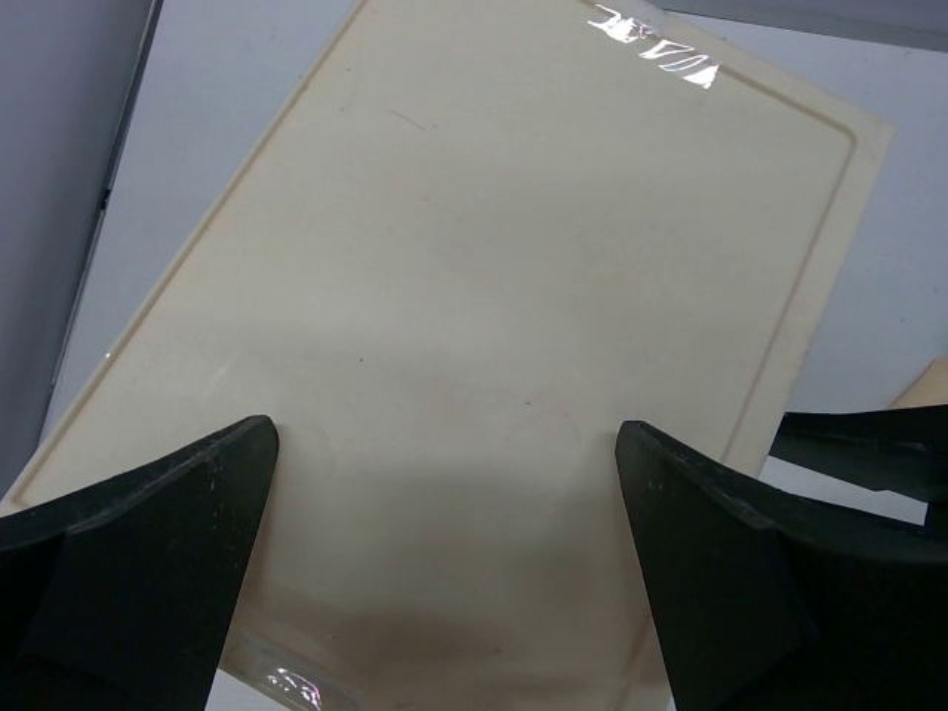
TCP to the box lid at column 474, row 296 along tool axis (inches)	1.4
